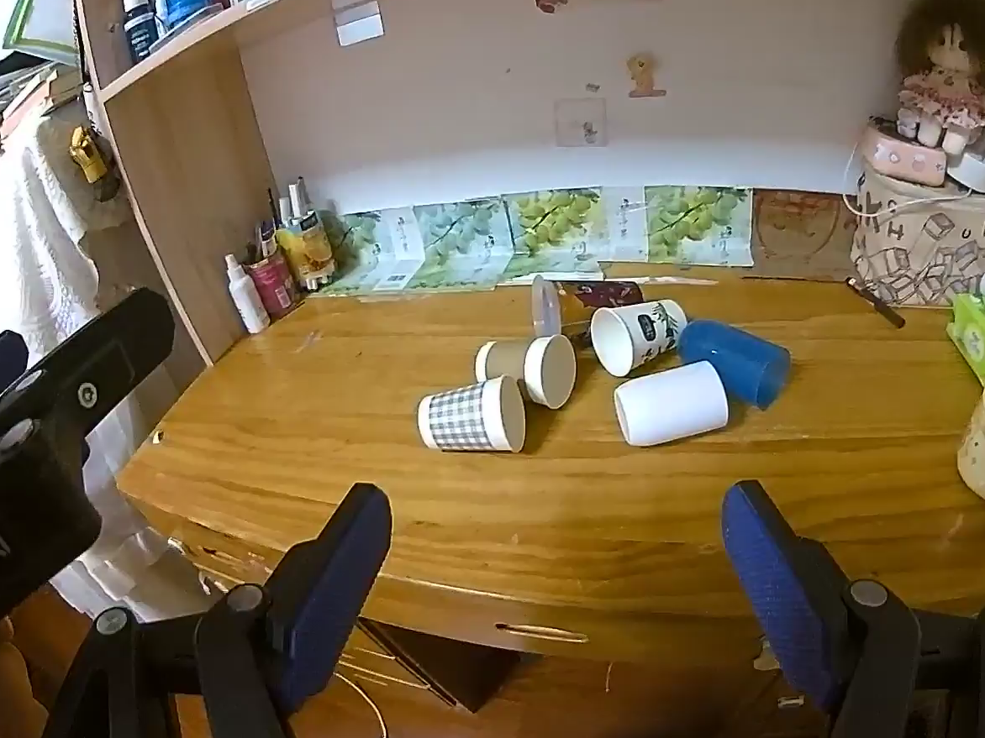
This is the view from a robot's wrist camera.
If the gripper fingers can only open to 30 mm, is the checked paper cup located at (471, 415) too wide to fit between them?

Yes

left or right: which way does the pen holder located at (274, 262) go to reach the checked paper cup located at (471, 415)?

Right

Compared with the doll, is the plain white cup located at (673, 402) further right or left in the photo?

Left

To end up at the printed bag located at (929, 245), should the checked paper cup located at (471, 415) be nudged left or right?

Right

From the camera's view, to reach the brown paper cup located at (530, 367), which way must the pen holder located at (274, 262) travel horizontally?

Right

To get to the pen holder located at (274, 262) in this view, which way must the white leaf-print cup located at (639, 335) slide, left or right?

Left

